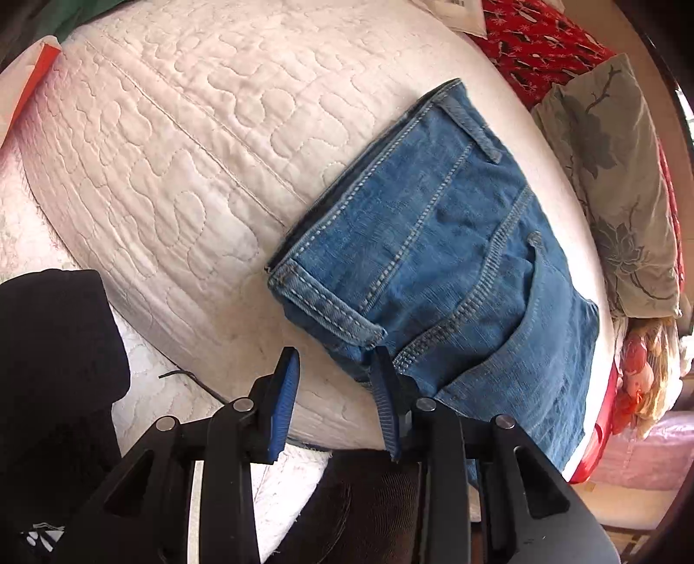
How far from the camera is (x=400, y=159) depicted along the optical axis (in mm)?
136

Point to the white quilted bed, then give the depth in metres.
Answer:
(174,152), 0.113 metres

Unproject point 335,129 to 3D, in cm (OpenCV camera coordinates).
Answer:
(-0.1, -8.8, 13.3)

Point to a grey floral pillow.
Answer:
[616, 182]

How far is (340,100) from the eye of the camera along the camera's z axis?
0.445 ft

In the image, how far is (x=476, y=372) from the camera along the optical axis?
14.9 cm

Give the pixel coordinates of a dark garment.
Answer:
(57, 369)

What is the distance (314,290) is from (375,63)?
0.182 m

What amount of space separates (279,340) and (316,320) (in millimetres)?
37

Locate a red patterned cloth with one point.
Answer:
(542, 44)

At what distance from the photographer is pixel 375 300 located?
0.407 feet

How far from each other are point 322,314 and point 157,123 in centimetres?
14.4

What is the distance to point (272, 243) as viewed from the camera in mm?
132

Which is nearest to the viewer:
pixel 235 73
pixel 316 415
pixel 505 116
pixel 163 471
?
pixel 163 471

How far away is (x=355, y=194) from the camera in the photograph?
0.418 feet

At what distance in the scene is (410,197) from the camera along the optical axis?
137 mm

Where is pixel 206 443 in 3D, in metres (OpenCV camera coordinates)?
(-0.038, 0.045, 0.060)

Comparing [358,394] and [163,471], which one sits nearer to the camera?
[163,471]

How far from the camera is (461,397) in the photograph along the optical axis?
0.489 ft

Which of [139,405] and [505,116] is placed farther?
[505,116]

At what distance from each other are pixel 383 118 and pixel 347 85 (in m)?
0.033
